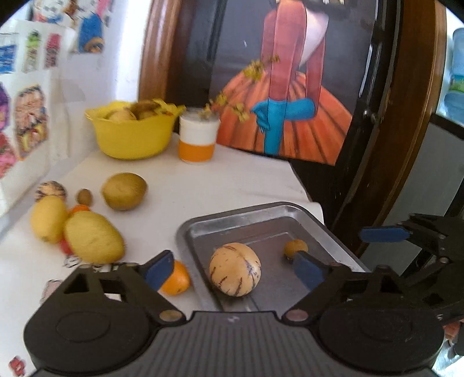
How wide should I open the fingers to get around the pale striped melon @ (235, 270)?
=> 2.0 inches
For this image, determine the depth of the pale striped melon @ (235, 270).
=> 7.3 inches
Is the green-brown fruit @ (124, 191) or is the white-and-orange cup @ (197, 142) the farther one from the camera?
=> the white-and-orange cup
From where this photo was taken, how far away is the metal tray @ (186, 232)?
=> 10.1 inches
Judging from the image, how far is the green-brown fruit @ (124, 191) from the pale striped melon @ (235, 270)?
=> 7.0 inches
Distance between the metal tray @ (186, 232) and the white-and-orange cup @ (197, 142) please
=> 8.6 inches
